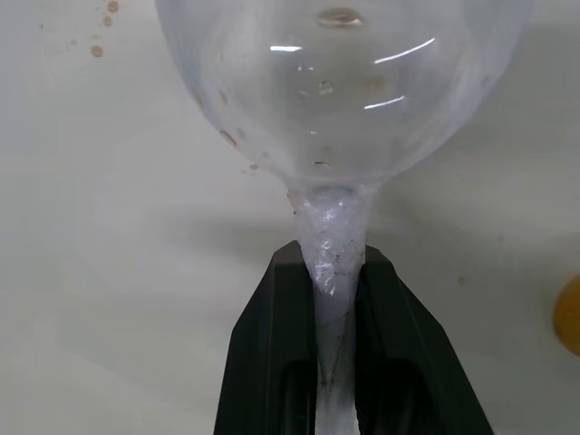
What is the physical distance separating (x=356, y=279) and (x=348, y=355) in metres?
0.02

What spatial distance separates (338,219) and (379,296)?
0.062 ft

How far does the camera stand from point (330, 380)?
7.4 cm

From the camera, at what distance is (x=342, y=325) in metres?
0.07

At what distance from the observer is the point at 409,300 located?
0.07 meters

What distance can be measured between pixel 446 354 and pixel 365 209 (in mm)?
36

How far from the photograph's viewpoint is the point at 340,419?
0.08m

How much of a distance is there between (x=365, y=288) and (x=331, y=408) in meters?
0.03

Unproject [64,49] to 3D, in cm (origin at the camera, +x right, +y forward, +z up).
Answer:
(-8.1, 13.0, 6.1)

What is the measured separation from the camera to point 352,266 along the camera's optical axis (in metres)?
0.07

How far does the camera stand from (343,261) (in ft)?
0.24

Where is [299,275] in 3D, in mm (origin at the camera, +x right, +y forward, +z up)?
(3, 73, -12)

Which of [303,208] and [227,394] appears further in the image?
[303,208]

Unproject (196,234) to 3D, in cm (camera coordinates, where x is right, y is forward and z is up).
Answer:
(-3.3, 13.1, -0.7)

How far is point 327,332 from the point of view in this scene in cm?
7.3

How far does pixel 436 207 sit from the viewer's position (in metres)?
0.10

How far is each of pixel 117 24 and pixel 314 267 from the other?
0.12 meters

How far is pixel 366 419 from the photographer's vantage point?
0.223 ft

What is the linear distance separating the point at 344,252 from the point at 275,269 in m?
0.01
